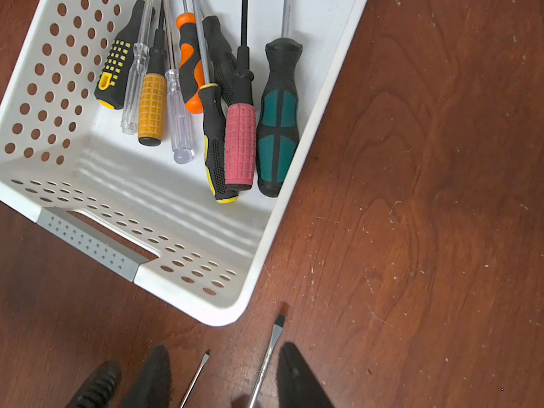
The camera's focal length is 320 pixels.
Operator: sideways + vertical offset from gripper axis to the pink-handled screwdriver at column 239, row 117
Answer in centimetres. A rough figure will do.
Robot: Right by 1 centimetre / up by 3 centimetres
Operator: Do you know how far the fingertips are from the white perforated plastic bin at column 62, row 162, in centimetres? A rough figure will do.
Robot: Roughly 25 centimetres
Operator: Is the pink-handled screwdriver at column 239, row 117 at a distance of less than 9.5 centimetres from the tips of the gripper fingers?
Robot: Nope
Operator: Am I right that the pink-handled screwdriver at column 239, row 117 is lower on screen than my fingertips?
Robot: Nope
